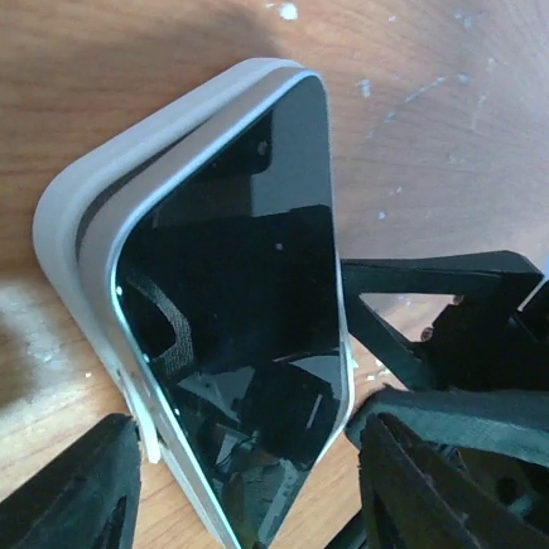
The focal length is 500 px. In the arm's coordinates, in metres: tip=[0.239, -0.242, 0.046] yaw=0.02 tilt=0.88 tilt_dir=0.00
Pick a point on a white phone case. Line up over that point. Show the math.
White phone case: pixel (61, 211)
Going straight down, the gripper lands at: (193, 407)
Offset right in the picture ~ -0.013 m
Offset up in the picture ~ 0.044 m
Picture right, in the arm's axes = (cos(yaw), sin(yaw)) = (cos(0.02), sin(0.02)) = (1.000, 0.020)
Picture up, in the arm's axes = (-sin(yaw), cos(yaw)) = (-0.020, 1.000)
Move = offset right * picture right + offset up * picture up = -0.013 * (1.000, 0.020) + 0.044 * (-0.020, 1.000) = (-0.014, 0.044) m
New position = tip + move = (0.239, -0.242) + (-0.014, 0.044) = (0.225, -0.198) m
Distance to move = sqrt((-0.014)**2 + 0.044**2) = 0.046 m
Lined up already (within 0.02 m)? 0.046 >= 0.02, so no
